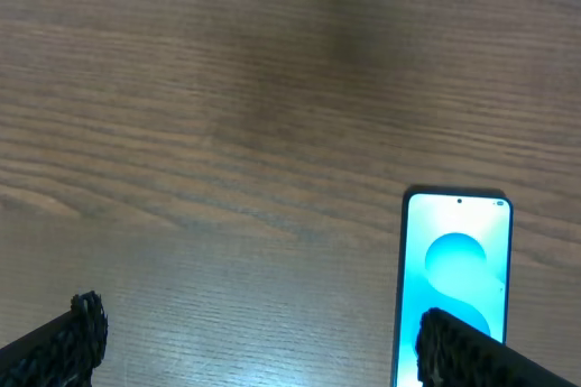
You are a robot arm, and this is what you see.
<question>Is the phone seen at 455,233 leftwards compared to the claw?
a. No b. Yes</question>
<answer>a.</answer>
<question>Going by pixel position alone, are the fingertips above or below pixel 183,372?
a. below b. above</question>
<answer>b.</answer>
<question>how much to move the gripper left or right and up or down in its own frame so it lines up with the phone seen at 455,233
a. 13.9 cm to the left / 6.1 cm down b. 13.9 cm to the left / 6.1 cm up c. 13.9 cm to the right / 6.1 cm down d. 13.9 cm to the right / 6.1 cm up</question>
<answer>c.</answer>
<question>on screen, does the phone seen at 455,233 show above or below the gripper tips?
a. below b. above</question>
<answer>b.</answer>
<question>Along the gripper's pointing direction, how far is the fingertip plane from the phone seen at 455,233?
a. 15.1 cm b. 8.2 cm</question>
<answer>a.</answer>
